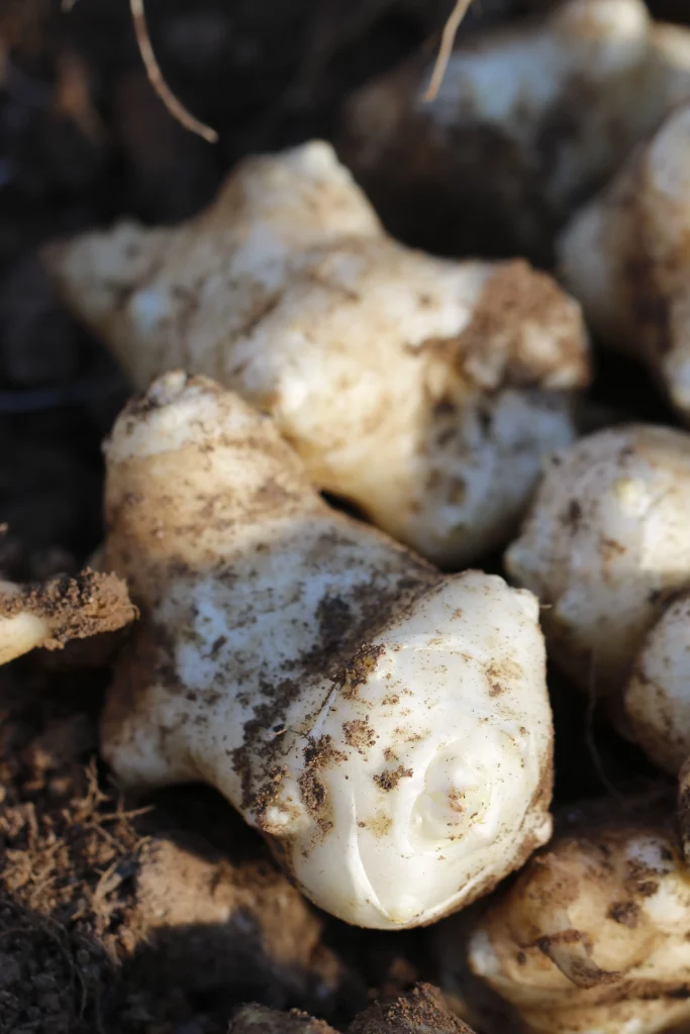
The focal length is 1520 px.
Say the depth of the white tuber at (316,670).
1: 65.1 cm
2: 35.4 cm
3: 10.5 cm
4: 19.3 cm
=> 4
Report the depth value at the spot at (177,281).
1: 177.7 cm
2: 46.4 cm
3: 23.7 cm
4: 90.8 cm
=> 3
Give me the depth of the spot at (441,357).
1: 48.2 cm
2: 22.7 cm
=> 2
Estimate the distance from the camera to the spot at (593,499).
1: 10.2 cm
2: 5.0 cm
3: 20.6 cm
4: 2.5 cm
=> 3
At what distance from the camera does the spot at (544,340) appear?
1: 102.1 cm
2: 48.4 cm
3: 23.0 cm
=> 3
